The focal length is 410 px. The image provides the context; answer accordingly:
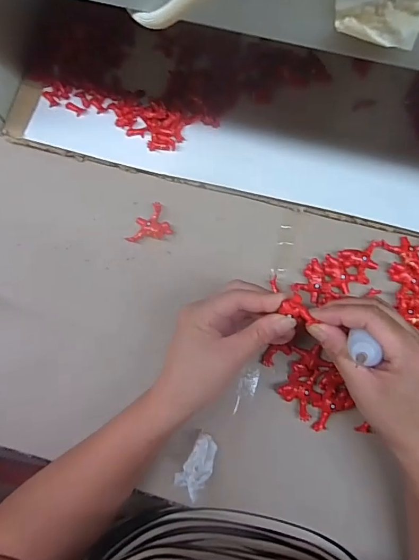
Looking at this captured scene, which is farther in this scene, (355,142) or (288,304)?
(355,142)

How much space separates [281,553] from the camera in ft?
1.177

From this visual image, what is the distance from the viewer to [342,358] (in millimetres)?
309

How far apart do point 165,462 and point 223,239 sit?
22.6 cm

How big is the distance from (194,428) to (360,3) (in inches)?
13.69

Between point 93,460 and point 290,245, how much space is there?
27.1cm

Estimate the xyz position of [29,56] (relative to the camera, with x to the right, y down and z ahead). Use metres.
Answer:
(-0.193, -0.240, 0.442)

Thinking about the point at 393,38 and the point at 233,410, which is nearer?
the point at 393,38

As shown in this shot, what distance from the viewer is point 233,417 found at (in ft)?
1.303

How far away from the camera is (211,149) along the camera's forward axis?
434 mm

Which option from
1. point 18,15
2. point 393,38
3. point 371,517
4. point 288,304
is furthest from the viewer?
point 18,15

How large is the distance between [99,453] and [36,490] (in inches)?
2.56

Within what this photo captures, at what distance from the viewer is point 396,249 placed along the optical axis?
1.362 ft

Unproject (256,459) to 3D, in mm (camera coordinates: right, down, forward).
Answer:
(46, 172, 395)

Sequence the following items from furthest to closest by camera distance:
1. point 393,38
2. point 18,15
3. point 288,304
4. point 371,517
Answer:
point 18,15 > point 371,517 > point 288,304 > point 393,38

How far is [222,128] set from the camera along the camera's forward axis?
1.435 ft

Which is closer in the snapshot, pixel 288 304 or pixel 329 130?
pixel 288 304

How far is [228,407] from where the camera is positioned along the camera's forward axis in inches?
15.65

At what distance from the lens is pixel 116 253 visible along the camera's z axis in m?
0.426

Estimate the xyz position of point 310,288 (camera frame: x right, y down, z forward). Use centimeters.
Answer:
(10.0, 0.8, 40.9)

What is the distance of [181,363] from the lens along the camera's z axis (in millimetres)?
321

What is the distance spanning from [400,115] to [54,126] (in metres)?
0.364

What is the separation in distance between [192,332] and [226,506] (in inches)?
7.31
